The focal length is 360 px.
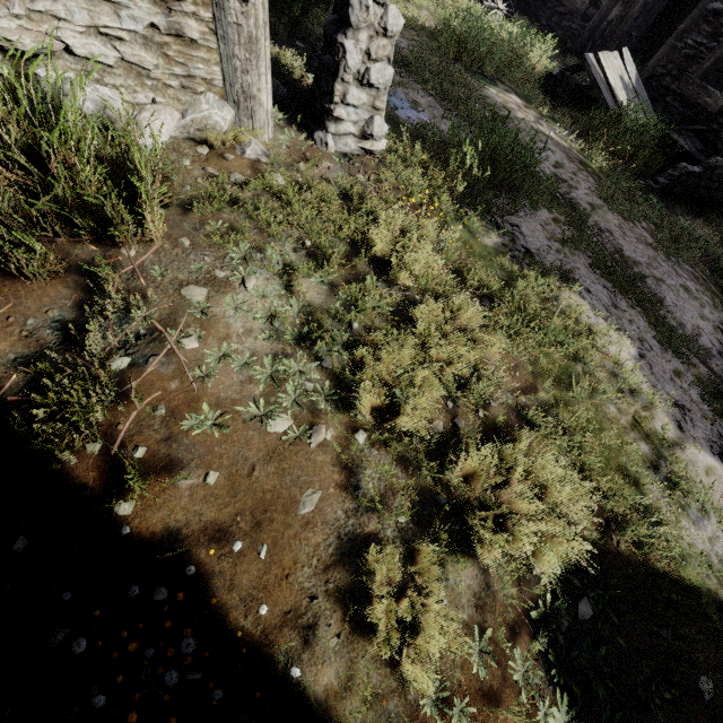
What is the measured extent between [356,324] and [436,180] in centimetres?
239

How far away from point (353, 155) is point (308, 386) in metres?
3.02

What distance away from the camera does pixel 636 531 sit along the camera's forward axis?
2.54 metres

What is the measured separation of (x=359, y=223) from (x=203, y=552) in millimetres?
2807

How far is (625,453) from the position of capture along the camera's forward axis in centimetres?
296

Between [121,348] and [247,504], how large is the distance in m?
1.23

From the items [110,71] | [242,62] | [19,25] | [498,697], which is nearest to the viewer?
[498,697]

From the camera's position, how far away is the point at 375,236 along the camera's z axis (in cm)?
328

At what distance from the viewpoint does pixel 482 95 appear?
6.34 m

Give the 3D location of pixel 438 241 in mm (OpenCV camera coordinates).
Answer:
(776, -1206, 3623)

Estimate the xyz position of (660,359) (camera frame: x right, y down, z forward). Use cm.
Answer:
(307, -2, 372)

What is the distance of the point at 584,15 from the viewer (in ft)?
34.5

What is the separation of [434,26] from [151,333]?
9.10 m

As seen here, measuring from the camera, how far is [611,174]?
19.9ft

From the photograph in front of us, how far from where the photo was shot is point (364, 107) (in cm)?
384

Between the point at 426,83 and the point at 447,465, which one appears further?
the point at 426,83

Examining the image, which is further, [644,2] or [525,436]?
[644,2]

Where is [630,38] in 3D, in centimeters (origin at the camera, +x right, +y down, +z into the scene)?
(745, -891, 999)

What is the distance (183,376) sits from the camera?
2225 millimetres

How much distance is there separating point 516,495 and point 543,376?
1272 mm

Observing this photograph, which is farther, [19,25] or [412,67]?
[412,67]

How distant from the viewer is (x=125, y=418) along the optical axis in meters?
2.02

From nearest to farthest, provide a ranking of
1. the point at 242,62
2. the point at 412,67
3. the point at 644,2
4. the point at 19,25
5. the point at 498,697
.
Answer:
the point at 498,697
the point at 19,25
the point at 242,62
the point at 412,67
the point at 644,2
